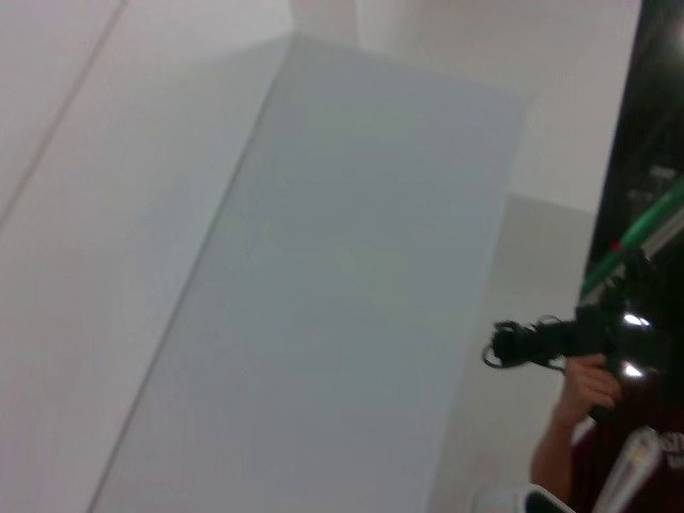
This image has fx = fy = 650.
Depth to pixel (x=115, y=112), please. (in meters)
0.622 meters

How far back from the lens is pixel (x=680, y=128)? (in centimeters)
439.6 centimeters

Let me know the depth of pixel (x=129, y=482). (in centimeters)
78.8 centimeters

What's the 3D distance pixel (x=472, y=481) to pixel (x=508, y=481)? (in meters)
0.100 meters

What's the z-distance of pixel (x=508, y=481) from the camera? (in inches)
72.5 inches

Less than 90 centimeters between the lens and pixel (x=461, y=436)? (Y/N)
N

